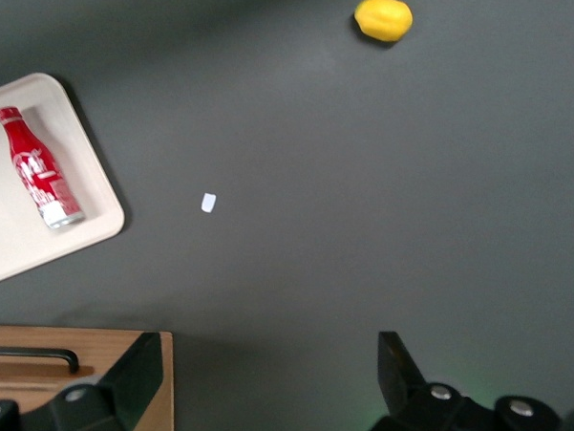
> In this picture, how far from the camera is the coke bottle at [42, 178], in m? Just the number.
0.55
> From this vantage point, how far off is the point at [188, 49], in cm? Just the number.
56
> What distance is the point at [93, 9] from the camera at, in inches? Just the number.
21
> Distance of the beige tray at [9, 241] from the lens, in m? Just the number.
0.60
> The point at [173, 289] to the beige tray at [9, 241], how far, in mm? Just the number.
280
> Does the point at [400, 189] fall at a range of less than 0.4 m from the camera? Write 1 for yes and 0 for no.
0
